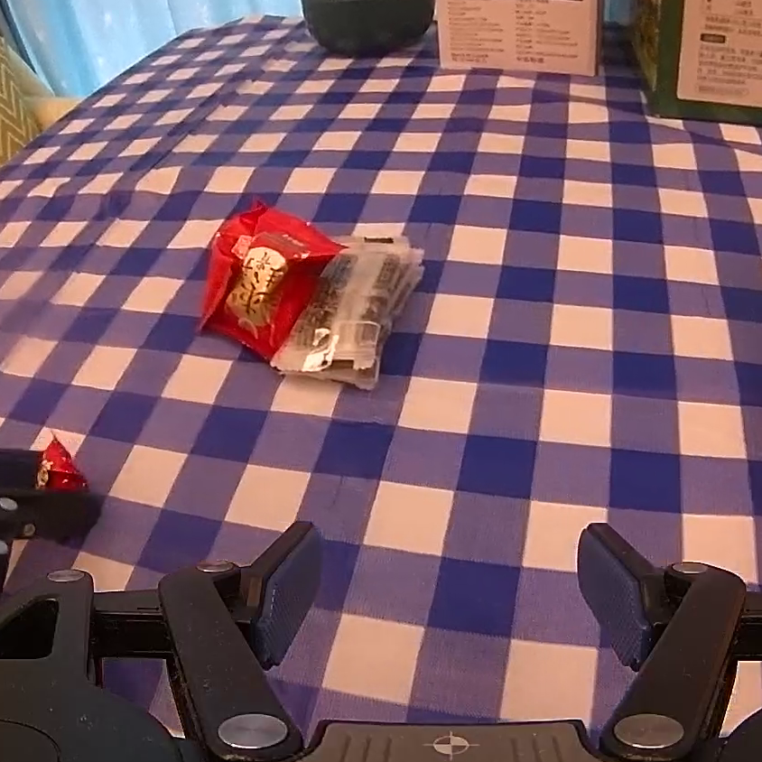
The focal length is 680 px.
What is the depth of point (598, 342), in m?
0.297
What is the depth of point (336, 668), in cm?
20.1
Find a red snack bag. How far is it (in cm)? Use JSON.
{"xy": [268, 256], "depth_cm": 29.1}
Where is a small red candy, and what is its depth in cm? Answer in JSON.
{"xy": [57, 473], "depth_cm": 22.7}
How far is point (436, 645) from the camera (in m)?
0.206
